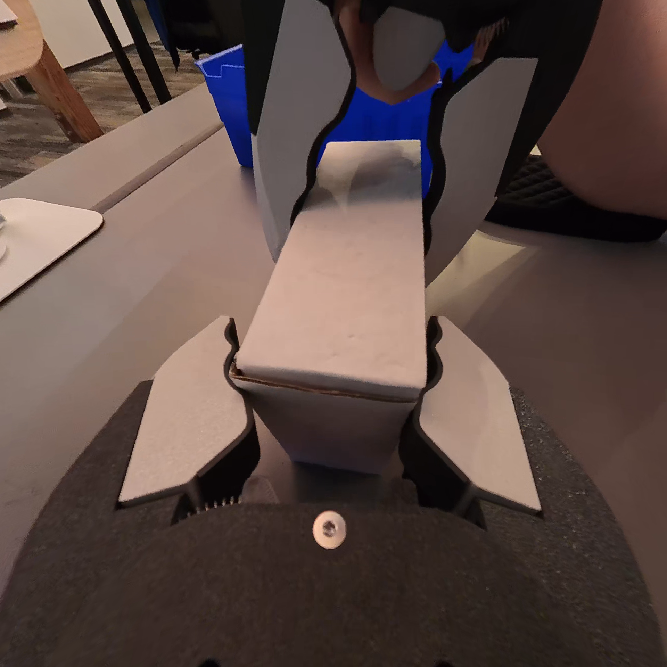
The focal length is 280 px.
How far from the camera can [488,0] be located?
0.264ft

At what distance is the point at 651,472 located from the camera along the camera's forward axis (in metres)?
0.151

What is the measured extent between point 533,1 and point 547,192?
253 millimetres

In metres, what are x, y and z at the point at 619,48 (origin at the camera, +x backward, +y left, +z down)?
(-0.173, -0.177, -0.176)

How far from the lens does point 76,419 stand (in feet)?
0.585

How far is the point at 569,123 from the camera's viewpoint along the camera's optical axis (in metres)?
0.211

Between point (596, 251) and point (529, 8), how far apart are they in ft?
0.824

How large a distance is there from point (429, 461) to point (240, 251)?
25.7 cm

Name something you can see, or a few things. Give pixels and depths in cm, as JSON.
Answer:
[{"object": "white mailer box", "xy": [342, 306], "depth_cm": 8.6}, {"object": "blue bin", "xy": [379, 126], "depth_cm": 27.0}, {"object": "grey table", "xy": [144, 252], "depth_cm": 27.4}]

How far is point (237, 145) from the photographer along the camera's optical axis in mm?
351

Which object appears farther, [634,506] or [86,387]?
[86,387]

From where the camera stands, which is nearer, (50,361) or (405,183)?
(405,183)

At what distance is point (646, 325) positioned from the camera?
20.6 cm

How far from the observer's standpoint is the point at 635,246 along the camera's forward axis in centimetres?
25.7

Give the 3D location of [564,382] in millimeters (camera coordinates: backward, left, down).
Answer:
(-182, -151, 32)

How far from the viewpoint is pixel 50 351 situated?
8.23 inches

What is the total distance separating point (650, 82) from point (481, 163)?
0.621 ft

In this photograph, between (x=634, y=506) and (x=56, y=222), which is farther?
(x=56, y=222)
